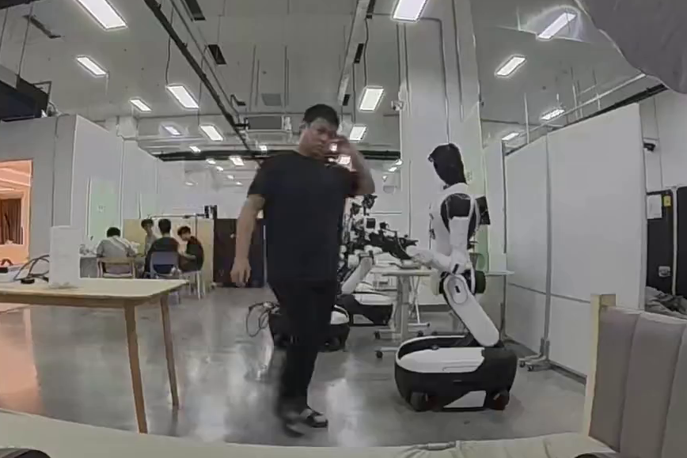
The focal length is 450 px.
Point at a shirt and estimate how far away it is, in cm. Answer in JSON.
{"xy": [304, 191], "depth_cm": 227.6}
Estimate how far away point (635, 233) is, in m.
2.168
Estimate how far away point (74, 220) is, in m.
6.620
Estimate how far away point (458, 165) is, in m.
2.577
